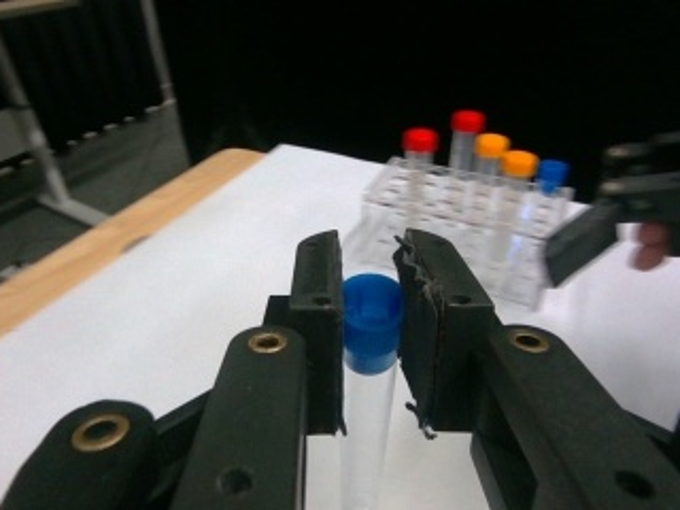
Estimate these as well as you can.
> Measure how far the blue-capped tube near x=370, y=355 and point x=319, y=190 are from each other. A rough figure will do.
46 cm
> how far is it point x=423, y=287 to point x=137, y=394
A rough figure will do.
29 cm
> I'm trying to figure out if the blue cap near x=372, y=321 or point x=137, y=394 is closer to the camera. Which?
the blue cap near x=372, y=321
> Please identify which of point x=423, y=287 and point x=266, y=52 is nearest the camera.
point x=423, y=287
